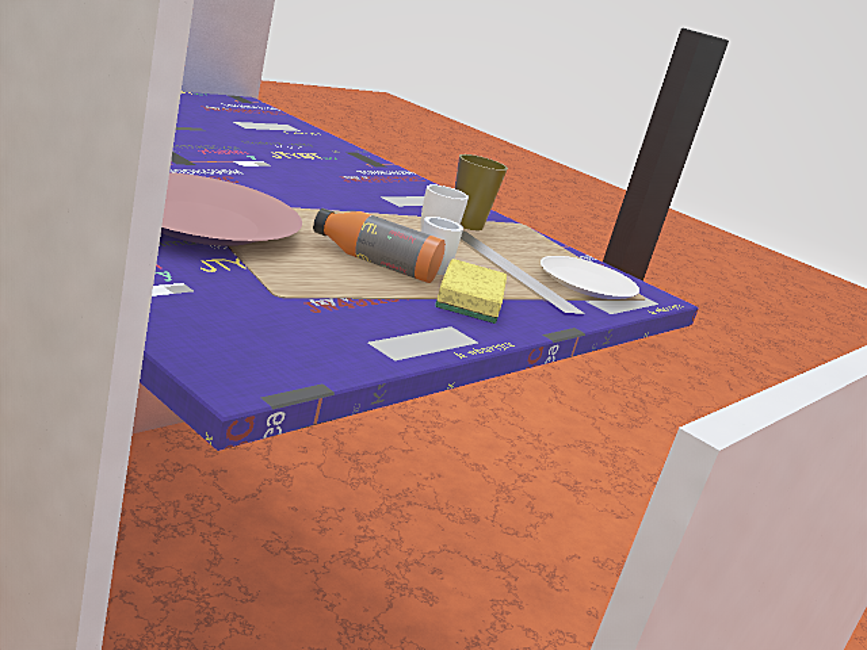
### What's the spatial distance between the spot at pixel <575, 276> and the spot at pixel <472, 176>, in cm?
Roughly 20.1 cm.

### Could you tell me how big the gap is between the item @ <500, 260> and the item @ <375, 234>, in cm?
Roughly 11.5 cm.

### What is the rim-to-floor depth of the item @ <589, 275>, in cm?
Roughly 0.9 cm.

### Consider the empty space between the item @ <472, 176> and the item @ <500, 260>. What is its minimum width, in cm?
Roughly 2.4 cm.

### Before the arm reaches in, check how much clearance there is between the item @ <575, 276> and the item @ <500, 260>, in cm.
Roughly 2.3 cm.

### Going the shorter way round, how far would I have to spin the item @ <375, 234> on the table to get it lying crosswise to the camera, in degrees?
Roughly 19 deg.

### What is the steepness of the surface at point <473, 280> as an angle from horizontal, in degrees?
Roughly 0 deg.

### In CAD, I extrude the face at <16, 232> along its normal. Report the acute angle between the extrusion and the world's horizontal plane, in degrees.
Roughly 0 deg.

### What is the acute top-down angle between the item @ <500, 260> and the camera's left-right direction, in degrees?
Roughly 59 deg.

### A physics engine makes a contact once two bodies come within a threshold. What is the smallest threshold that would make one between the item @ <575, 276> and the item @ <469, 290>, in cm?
Roughly 10.6 cm.

